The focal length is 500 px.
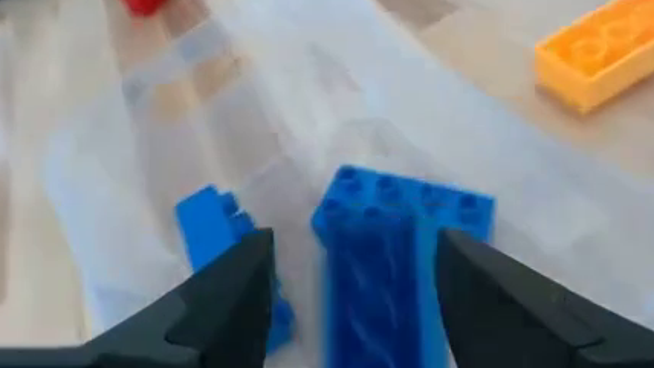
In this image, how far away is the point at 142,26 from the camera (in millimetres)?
379

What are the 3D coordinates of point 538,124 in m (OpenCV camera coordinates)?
(0.095, -0.027, 0.223)

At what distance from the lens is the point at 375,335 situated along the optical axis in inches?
6.17

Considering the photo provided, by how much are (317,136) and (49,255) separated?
15.8 cm

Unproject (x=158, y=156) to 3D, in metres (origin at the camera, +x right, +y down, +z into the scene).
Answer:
(-0.098, -0.016, 0.283)

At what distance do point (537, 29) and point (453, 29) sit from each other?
43 mm

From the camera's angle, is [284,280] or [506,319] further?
[284,280]

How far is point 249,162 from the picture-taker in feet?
0.850

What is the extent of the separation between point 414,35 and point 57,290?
0.772 feet

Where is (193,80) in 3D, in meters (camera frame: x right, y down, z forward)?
(-0.088, -0.068, 0.317)

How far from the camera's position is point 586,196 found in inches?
7.76

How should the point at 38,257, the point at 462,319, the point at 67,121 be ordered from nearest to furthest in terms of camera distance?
the point at 462,319 < the point at 38,257 < the point at 67,121

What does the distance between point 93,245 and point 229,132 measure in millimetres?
94

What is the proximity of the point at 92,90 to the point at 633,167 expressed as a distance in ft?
1.085

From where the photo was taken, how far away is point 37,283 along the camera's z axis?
0.826ft

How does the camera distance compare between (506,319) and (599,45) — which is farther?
(599,45)

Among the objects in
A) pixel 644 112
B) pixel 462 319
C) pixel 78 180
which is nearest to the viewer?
pixel 462 319

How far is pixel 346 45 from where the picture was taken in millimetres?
294

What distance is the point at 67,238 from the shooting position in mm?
264

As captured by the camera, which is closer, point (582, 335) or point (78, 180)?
point (582, 335)

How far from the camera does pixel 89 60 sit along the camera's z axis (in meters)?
0.373

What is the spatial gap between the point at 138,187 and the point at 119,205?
0.014 meters

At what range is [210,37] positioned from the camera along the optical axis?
34.1 cm
